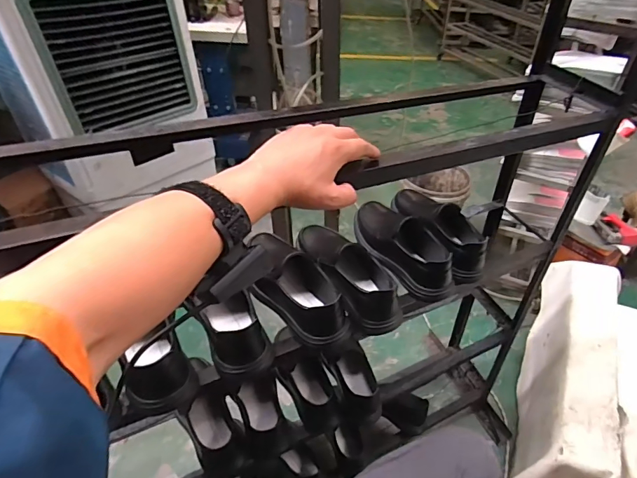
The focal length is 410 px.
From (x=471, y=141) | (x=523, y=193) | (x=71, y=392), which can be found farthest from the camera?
(x=523, y=193)

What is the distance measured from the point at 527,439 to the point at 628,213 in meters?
1.192

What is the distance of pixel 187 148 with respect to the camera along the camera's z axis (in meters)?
1.815

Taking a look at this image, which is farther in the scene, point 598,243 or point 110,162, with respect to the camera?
point 110,162

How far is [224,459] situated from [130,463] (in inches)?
22.88

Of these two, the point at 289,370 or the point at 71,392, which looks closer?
the point at 71,392

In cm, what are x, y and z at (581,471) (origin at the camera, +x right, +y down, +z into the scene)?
(56.9, 50.4, 78.8)

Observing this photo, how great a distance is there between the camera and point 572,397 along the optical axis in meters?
0.913

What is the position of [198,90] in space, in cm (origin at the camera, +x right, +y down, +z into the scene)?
(-49.8, -64.0, 195.8)

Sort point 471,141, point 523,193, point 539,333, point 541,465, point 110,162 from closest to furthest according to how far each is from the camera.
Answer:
point 471,141
point 541,465
point 539,333
point 523,193
point 110,162

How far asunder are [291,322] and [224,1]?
2079 millimetres

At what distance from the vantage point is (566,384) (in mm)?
944

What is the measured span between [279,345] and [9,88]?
158.5 centimetres

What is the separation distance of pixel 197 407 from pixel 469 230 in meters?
0.663

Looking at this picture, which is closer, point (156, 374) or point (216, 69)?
point (156, 374)

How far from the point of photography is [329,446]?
3.495 ft

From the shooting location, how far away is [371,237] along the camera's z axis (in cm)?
80.4

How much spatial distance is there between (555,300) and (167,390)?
122.9cm

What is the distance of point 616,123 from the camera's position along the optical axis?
63.7cm

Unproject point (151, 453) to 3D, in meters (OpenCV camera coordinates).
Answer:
(-0.465, 0.618, 1.236)

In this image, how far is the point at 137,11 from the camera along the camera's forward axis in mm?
1687

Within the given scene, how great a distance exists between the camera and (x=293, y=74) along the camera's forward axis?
1.951 m

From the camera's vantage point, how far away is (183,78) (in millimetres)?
1867
